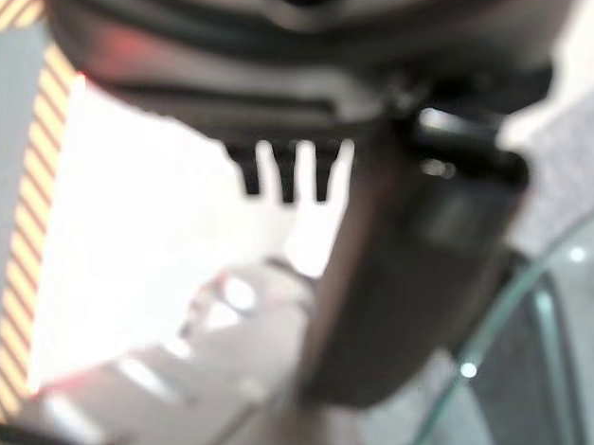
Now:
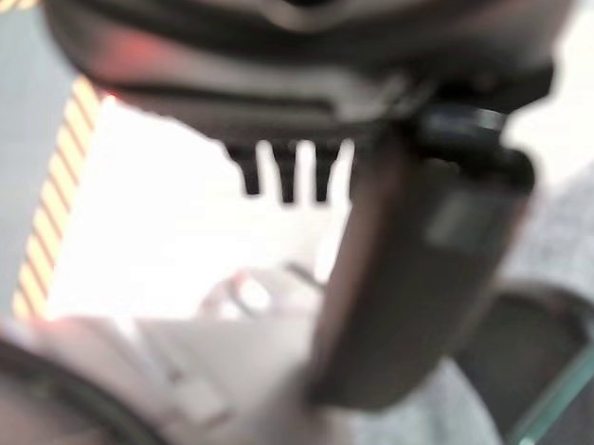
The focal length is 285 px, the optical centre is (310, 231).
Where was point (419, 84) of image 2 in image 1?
on the gripper
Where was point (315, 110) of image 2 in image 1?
on the gripper
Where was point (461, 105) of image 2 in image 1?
on the gripper
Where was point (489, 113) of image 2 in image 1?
on the gripper
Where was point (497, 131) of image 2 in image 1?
on the gripper
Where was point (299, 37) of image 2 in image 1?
on the gripper
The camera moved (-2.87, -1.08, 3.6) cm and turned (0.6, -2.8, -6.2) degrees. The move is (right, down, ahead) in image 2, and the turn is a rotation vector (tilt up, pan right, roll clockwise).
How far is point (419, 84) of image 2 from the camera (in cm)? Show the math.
In image 1: it moves with the camera, so can't triangulate
Depth by eye ≈ 4.8 cm
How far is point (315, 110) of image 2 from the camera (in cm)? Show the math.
In image 1: it moves with the camera, so can't triangulate
Depth by eye ≈ 5.6 cm
